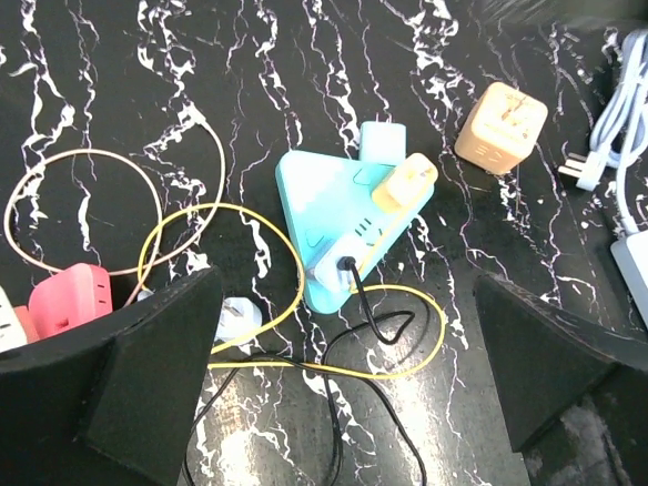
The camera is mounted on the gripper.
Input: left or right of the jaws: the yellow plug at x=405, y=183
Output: right
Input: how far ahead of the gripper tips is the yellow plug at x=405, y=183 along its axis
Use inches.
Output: 6.1
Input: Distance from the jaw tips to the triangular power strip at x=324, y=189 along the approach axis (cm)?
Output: 17.0
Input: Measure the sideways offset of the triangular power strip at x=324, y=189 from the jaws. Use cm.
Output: 2.5 left
